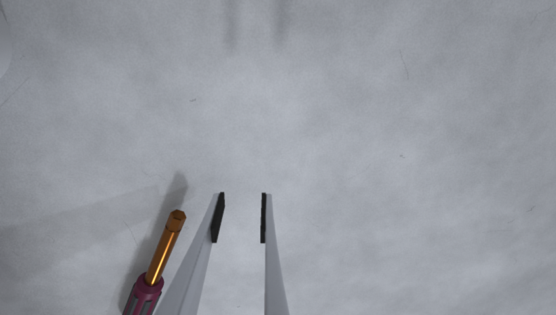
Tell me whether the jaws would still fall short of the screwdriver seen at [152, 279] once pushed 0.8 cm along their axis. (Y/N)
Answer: Y.
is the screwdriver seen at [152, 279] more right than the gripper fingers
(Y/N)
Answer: N.
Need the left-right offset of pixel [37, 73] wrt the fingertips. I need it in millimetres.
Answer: 96 mm left.
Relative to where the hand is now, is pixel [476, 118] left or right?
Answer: Right.
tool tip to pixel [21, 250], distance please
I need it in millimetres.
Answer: ~160 mm.
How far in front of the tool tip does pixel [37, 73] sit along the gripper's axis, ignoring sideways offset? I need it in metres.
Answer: ~0.031 m.
